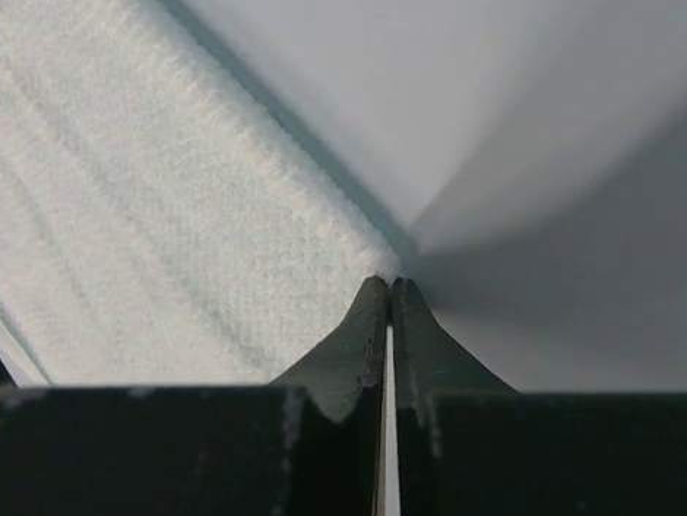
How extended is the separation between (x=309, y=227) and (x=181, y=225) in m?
0.062

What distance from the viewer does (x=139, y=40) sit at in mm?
181

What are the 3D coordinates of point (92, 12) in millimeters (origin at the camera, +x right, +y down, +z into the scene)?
(-82, -81, 190)

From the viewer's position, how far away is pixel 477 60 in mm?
122

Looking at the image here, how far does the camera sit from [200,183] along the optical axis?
190mm

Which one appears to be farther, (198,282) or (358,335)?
(198,282)

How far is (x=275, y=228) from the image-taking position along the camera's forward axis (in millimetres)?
175

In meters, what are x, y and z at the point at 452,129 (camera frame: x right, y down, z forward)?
(0.025, -0.030, 0.131)

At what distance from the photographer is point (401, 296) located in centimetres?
13.4

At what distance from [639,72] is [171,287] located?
175 mm

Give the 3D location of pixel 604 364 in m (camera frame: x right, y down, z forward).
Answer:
(0.059, 0.024, 0.125)

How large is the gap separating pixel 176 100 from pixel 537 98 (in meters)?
0.113

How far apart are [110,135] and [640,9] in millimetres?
176

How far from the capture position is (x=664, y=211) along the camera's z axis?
4.21 inches

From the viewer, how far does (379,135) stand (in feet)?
0.475

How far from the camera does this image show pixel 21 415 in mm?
39

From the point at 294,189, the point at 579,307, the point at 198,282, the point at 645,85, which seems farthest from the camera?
the point at 198,282

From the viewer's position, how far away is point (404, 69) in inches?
5.28

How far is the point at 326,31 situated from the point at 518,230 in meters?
0.070

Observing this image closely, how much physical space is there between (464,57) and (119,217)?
0.514ft

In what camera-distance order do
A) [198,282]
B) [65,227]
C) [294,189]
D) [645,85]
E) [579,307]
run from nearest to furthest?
[645,85], [579,307], [294,189], [198,282], [65,227]

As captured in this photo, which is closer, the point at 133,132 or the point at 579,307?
the point at 579,307

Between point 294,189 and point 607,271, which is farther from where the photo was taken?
point 294,189
